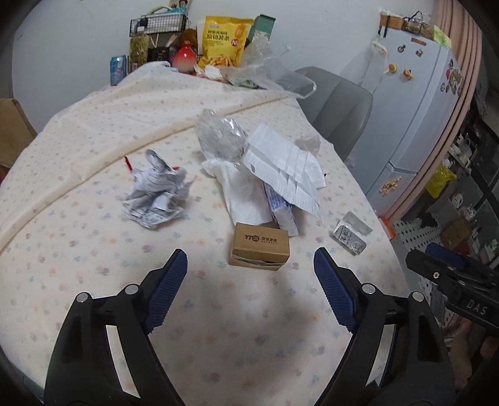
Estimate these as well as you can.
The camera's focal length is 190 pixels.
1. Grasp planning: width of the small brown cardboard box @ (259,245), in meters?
I'd put it at 0.048 meters.
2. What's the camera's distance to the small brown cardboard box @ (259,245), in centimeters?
The camera is 14.9 centimeters from the small brown cardboard box @ (259,245).
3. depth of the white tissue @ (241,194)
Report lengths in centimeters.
Depth: 19.6 centimeters.
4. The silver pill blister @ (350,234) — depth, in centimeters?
The depth is 19.4 centimeters.
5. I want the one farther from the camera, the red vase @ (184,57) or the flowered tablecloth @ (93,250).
The red vase is further.
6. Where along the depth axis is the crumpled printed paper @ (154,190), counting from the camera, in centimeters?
14.2 centimeters from the camera.
